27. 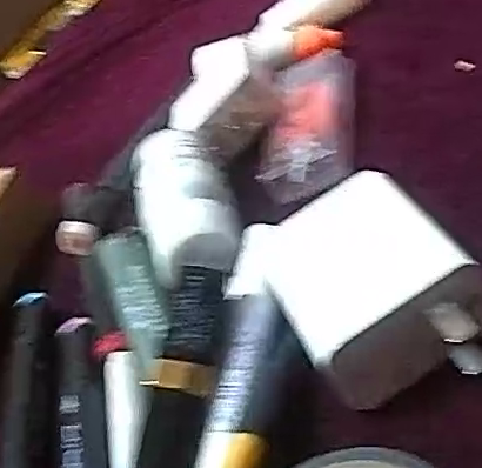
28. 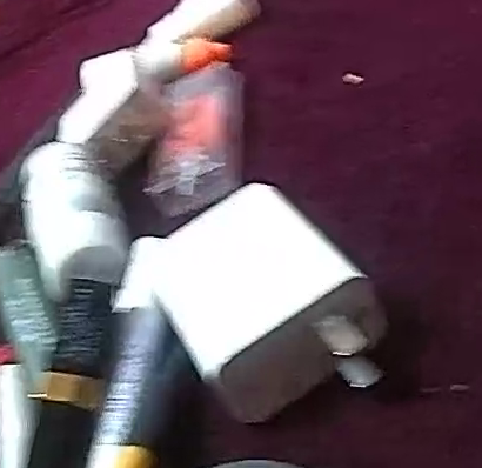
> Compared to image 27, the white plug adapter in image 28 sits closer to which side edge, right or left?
Left.
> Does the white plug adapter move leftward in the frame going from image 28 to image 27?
No.
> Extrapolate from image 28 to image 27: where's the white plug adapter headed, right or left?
Right.
